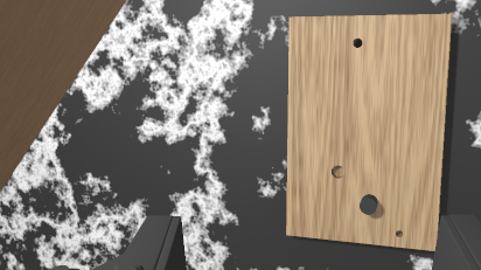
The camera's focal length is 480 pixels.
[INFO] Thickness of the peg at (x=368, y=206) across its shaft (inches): 0.6
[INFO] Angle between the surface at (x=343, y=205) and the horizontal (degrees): 0
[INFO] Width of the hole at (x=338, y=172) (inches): 0.5
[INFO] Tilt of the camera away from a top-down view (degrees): 22
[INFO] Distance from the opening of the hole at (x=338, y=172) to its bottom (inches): 0.3
